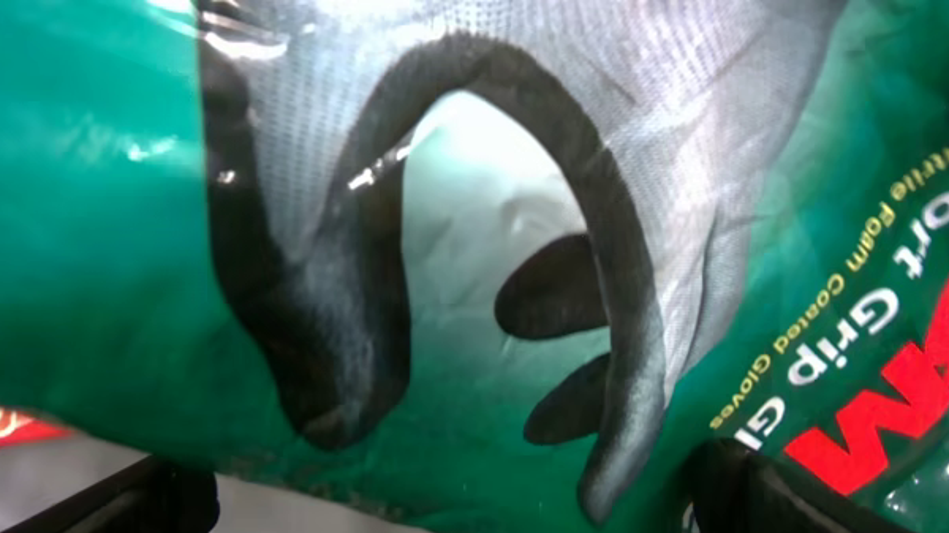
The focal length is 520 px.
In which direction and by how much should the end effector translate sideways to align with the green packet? 5 millimeters to the left.
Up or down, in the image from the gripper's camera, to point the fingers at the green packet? Go up to aim at the green packet.
